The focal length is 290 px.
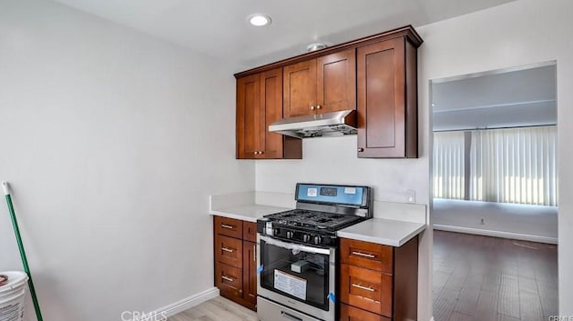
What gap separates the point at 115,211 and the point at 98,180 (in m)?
0.28

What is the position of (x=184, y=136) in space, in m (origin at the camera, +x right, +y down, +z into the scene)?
(-0.99, -0.23, 2.82)

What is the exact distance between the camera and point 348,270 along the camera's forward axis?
207 centimetres

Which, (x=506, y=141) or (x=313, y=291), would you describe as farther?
(x=506, y=141)

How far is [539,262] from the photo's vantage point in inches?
170

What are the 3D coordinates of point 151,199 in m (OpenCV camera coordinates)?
(-1.19, 0.35, 2.56)

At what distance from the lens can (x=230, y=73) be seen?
3258mm

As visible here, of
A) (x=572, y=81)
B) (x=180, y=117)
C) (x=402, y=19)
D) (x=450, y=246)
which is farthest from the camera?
(x=450, y=246)

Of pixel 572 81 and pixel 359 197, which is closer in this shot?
pixel 572 81

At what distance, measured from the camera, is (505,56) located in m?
2.08

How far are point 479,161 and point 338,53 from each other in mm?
5211

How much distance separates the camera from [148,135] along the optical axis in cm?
255

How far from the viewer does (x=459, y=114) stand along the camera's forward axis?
577 centimetres

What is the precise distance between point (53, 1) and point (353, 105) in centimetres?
229

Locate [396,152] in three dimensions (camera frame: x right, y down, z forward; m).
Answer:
(0.84, -0.06, 2.21)

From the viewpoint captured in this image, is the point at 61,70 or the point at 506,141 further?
the point at 506,141

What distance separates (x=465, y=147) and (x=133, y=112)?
21.1 ft

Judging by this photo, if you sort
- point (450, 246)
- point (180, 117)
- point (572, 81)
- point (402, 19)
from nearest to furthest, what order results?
point (572, 81), point (402, 19), point (180, 117), point (450, 246)

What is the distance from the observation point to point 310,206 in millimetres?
2975

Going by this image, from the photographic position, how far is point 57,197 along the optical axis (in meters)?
2.03

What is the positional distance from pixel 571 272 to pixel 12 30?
3865 mm

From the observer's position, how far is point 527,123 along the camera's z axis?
5.57 m

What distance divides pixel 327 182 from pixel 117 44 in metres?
2.23
